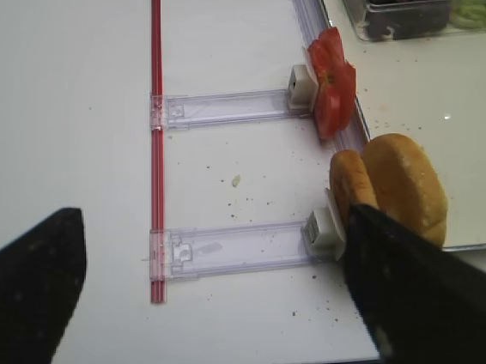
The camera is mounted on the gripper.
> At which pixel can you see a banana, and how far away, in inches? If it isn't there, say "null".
null
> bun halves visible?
Yep
